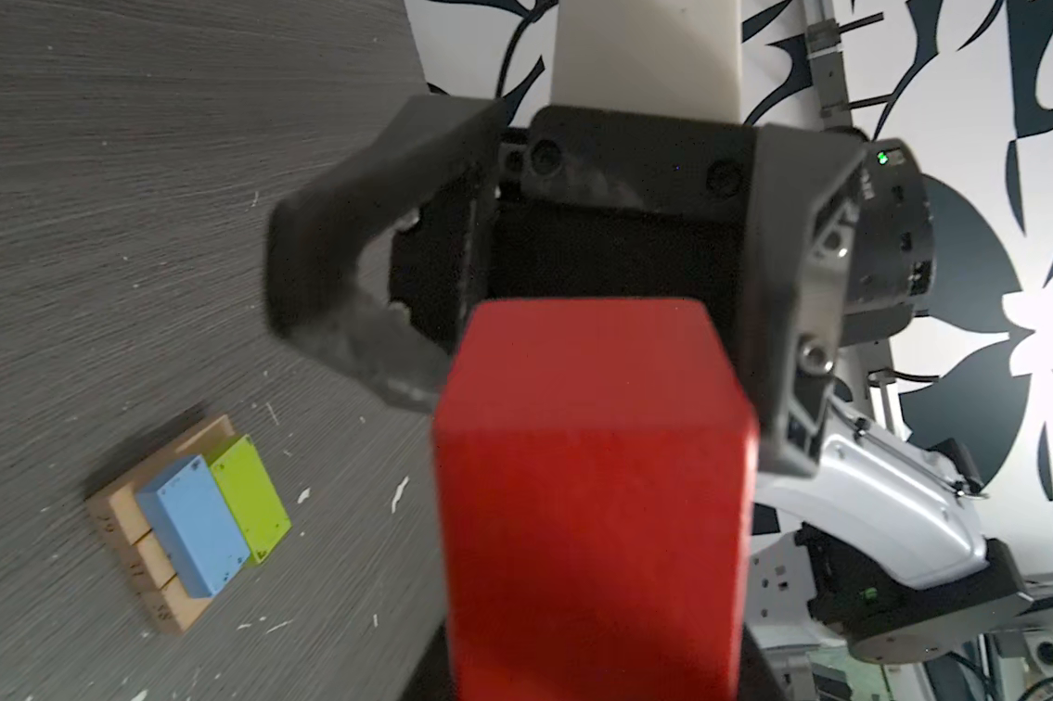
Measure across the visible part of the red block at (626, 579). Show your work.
Real size: about 2.8 cm
Edges: (447, 579), (742, 579)
Size in the image = 742 - 447 = 295 px
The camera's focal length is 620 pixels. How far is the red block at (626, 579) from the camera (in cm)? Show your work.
Depth = focal length * real size / size in the image = 620 * 2.8 / 295 = 5.9 cm
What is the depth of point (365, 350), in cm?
9.0
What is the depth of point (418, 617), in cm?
51.1
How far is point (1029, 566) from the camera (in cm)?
79.3
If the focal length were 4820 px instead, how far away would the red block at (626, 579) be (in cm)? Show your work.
Depth = focal length * real size / size in the image = 4820 * 2.8 / 295 = 45.7 cm
